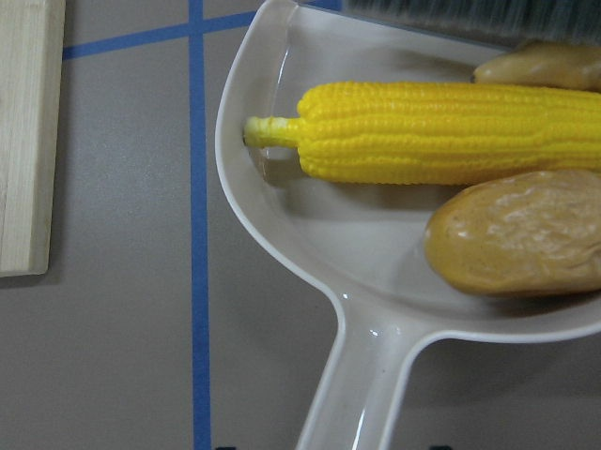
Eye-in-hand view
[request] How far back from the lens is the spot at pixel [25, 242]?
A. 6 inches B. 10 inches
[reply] B
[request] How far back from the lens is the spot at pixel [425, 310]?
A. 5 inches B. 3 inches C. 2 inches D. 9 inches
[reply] D
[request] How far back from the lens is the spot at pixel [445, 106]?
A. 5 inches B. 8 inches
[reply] B
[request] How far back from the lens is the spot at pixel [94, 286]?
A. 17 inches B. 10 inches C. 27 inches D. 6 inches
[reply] B
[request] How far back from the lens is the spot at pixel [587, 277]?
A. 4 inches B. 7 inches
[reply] B
